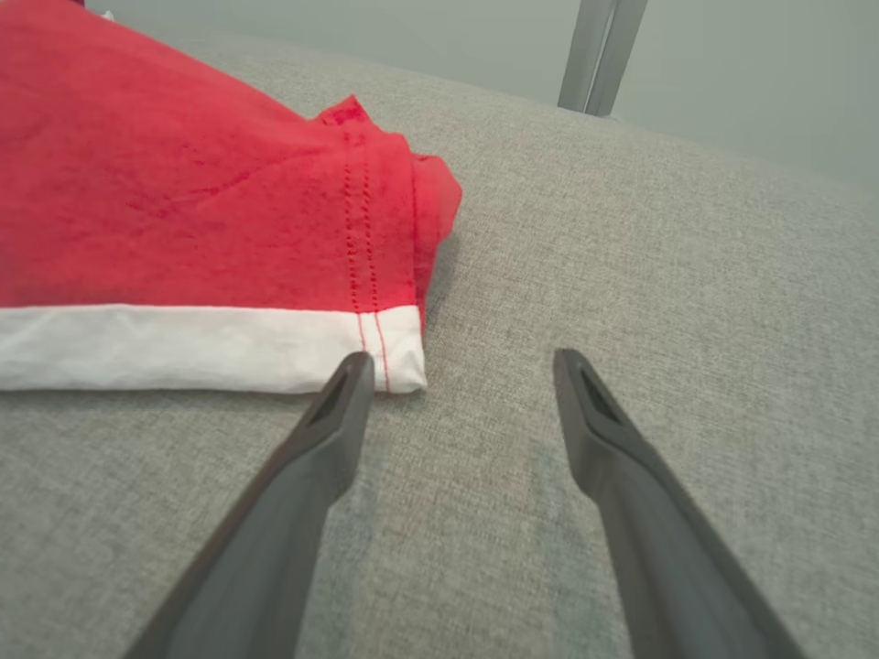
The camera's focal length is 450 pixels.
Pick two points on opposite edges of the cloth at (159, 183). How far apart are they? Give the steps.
True size ≈ 10.0 cm
Opposite edges: (157, 387), (161, 45)
Apparent size = √((161 − 157)² + (387 − 45)²) = 342 px
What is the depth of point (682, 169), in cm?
25.3
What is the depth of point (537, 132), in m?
0.265
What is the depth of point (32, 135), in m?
0.110
